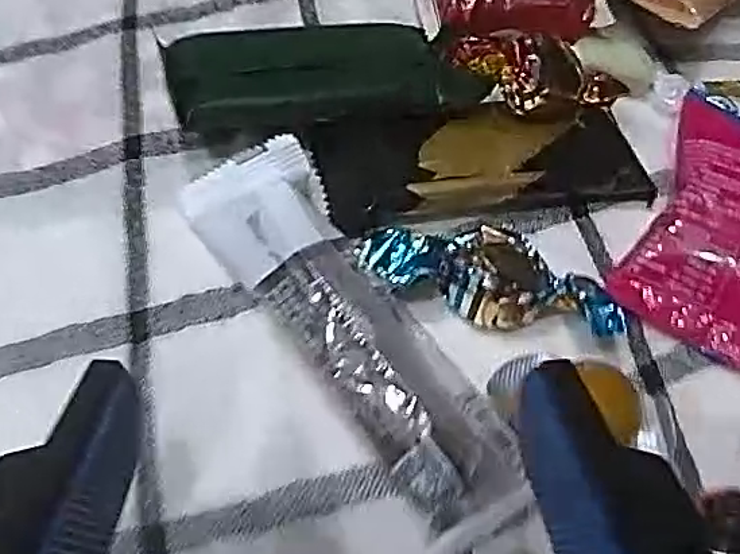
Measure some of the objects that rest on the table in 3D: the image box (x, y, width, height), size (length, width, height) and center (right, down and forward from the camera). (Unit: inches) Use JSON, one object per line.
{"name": "blue wrapped candy", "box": [356, 225, 272, 113], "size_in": [2.5, 0.7, 0.6], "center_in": [1.1, 0.1, 7.7]}

